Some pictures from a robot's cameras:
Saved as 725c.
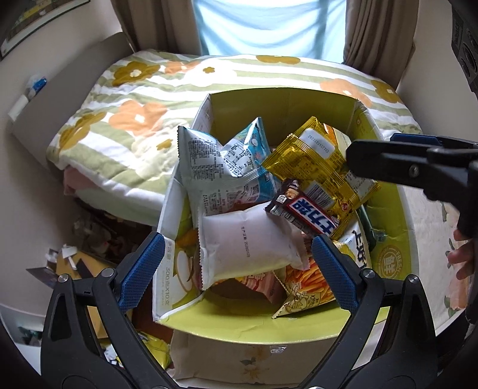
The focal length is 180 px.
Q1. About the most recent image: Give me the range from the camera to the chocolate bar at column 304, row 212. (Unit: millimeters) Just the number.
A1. 164

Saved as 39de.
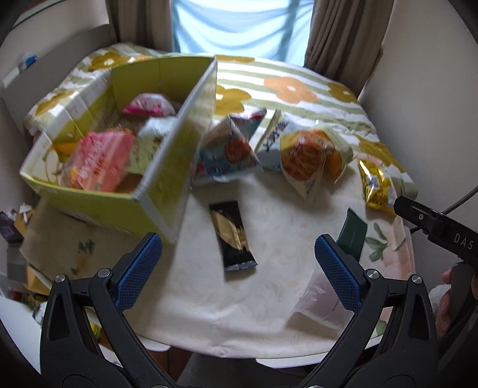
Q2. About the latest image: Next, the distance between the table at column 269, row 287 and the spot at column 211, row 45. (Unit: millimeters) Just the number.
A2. 1521

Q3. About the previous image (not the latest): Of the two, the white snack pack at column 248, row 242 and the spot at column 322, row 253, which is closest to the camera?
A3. spot at column 322, row 253

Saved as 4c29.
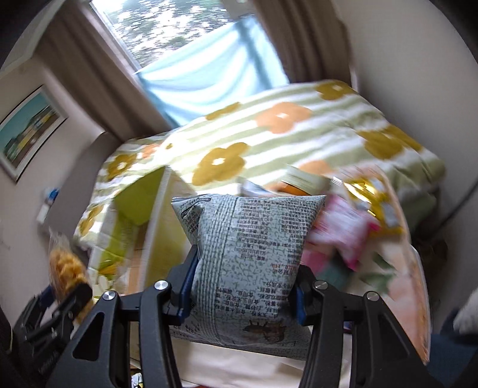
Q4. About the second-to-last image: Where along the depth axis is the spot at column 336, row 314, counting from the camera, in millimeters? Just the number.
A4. 155

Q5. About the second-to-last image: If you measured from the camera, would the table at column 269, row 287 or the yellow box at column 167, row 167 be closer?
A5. yellow box

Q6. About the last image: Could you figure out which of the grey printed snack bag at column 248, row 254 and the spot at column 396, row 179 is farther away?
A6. spot at column 396, row 179

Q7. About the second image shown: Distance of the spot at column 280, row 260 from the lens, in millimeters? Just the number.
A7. 219

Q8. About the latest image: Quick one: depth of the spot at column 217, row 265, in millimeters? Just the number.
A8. 84

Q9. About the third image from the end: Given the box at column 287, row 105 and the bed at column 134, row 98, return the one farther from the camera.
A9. bed

